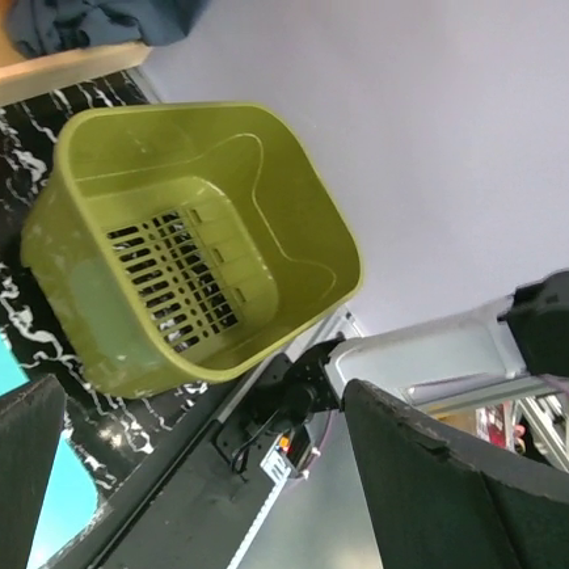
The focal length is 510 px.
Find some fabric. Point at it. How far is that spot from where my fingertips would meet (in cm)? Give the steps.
Where the fingertips would meet: at (206, 385), depth: about 14.9 cm
Fabric: at (43, 26), depth: about 61.5 cm
Ahead = object depth - fingertip depth = 61.5 - 14.9 = 46.6 cm
Right of the fingertips: about -20.4 cm
Down from the fingertips: about -37.5 cm
Straight-line distance = sqrt(ahead^2 + right^2 + down^2) = sqrt(46.6^2 + (-20.4)^2 + (-37.5)^2) = 63.2 cm
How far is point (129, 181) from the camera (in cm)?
63.9
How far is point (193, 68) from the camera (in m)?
0.822
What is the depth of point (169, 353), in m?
0.416
